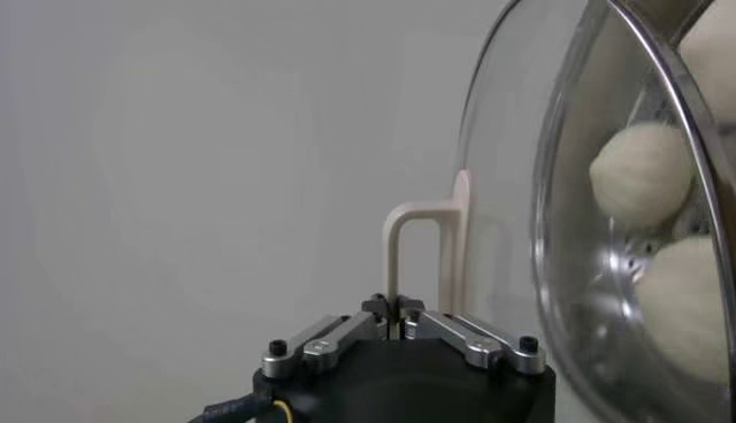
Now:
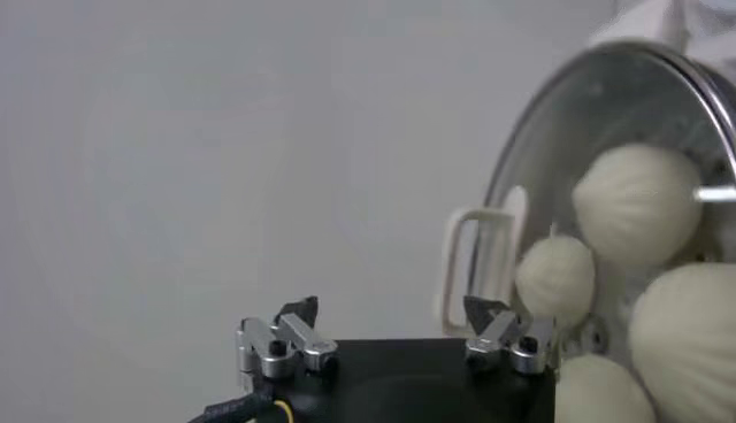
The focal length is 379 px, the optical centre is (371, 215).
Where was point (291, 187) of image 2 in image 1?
[337, 119]
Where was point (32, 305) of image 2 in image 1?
[94, 243]
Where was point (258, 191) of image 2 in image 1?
[303, 124]
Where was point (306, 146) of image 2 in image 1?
[351, 75]
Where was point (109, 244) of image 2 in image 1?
[160, 183]
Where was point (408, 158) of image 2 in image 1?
[459, 82]
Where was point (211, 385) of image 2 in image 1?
[264, 321]
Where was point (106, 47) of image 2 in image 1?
out of view
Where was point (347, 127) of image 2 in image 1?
[393, 52]
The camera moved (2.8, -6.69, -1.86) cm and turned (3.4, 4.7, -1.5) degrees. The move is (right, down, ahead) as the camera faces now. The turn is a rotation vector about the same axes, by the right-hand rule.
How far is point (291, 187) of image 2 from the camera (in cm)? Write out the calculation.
Match in image 1: (337, 119)
Lens distortion: small
Without the rotation = (337, 119) rotated by (-3.4, -4.7, 1.5) degrees = (308, 140)
Shift in y = 140 - 187 = -47 px
Pixels from centre = 140 - 215 = -75 px
Depth = (focal length * move down - pixels from centre * move ahead) / shift = (379 * (-6.69) - (-75) * (-1.86)) / (-47) = (-2535.51 - 139.5) / (-47) = -2675.01 / (-47) = 56.9 cm
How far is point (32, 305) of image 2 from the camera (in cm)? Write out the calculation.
Match in image 1: (94, 243)
Lens distortion: small
Without the rotation = (94, 243) rotated by (-3.4, -4.7, 1.5) degrees = (40, 260)
Shift in y = 260 - 305 = -45 px
Pixels from centre = 260 - 215 = 45 px
Depth = (focal length * move down - pixels from centre * move ahead) / shift = (379 * (-6.69) - 45 * (-1.86)) / (-45) = (-2535.51 - (-83.7)) / (-45) = -2451.81 / (-45) = 54.5 cm
